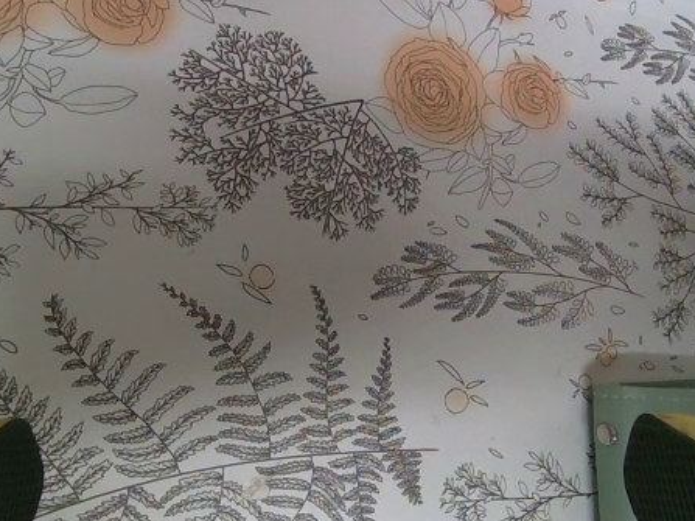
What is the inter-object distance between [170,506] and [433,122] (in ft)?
0.468

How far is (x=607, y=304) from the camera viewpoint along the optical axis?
0.225 m

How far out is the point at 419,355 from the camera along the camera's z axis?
0.631ft

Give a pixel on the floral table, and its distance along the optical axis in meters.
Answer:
(285,36), 0.190 meters

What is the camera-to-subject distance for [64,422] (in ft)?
0.495

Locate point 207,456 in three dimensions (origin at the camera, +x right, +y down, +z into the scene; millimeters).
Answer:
(-38, 52, 164)

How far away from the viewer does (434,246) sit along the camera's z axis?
20.0 centimetres

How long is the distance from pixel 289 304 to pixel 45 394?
6.8 cm

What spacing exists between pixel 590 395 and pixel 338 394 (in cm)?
9.4

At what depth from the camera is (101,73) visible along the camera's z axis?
166 millimetres

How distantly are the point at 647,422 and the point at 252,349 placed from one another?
0.107 metres

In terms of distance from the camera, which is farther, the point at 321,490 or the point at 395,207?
the point at 395,207

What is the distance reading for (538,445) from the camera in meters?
0.205

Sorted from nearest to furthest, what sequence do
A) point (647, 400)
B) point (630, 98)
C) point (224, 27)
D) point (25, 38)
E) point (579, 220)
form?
point (25, 38)
point (224, 27)
point (647, 400)
point (579, 220)
point (630, 98)

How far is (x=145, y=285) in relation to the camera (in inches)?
6.42

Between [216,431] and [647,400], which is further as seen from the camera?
[647,400]

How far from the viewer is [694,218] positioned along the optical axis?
250mm

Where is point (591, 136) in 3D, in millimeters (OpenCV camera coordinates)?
(94, -48, 235)

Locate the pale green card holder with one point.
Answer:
(688, 406)
